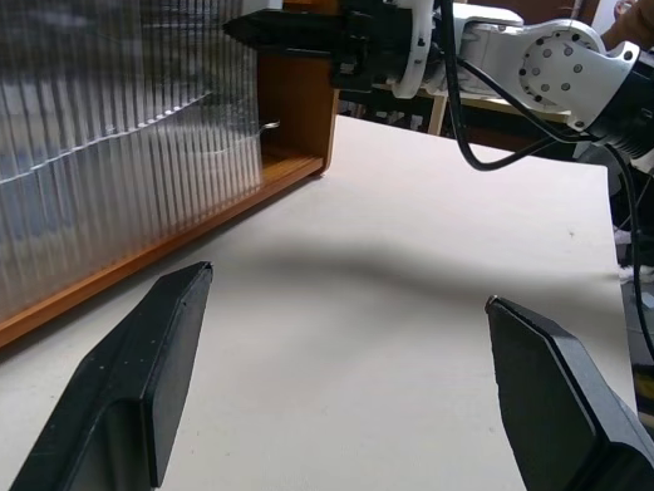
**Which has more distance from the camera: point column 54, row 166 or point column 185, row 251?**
point column 185, row 251

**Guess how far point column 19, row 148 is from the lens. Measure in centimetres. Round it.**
21 cm

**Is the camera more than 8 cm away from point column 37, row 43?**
yes

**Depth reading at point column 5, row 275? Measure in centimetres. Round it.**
22 cm

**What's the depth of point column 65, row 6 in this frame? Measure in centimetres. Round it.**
21 cm

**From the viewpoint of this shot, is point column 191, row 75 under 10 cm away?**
no

